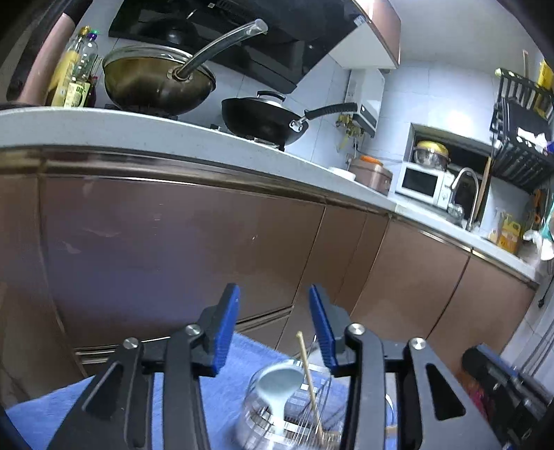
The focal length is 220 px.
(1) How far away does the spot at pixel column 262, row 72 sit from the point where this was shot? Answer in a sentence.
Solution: The estimated depth of the spot at pixel column 262, row 72 from the camera is 30.7 inches.
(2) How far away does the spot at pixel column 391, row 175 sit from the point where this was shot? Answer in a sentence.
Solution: The estimated depth of the spot at pixel column 391, row 175 from the camera is 50.7 inches.
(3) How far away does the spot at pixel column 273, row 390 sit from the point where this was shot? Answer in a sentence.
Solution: The estimated depth of the spot at pixel column 273, row 390 from the camera is 6.4 inches.
